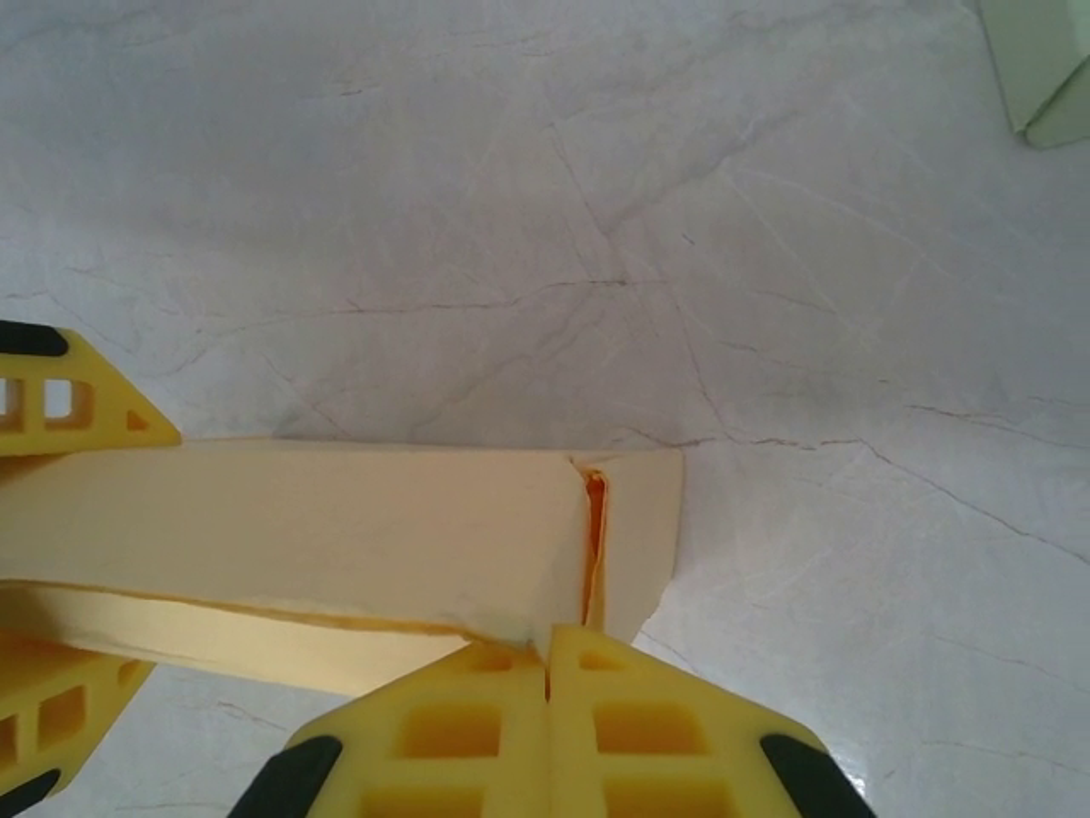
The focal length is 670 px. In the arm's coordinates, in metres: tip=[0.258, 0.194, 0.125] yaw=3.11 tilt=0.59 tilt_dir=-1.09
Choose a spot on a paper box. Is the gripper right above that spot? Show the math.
Paper box: at (1039, 38)
Going straight down, the gripper lands at: (656, 554)
Error right in the image ≈ 0.091 m
Error up in the image ≈ 0.120 m
Image right, in the arm's axes = (cos(yaw), sin(yaw)) = (cos(3.11), sin(3.11)) = (-1.000, 0.032)
Image up, in the arm's axes = (-sin(yaw), cos(yaw)) = (-0.032, -1.000)
Move = error right · image right + error up · image up = 0.091 · (-1.000, 0.032) + 0.120 · (-0.032, -1.000) = (-0.095, -0.117) m
New position = tip + move = (0.258, 0.194) + (-0.095, -0.117) = (0.163, 0.077) m
Length of the move = √((-0.095)² + (-0.117)²) = 0.151 m
Lined up (within 0.02 m)? 0.151 ≥ 0.02, so no
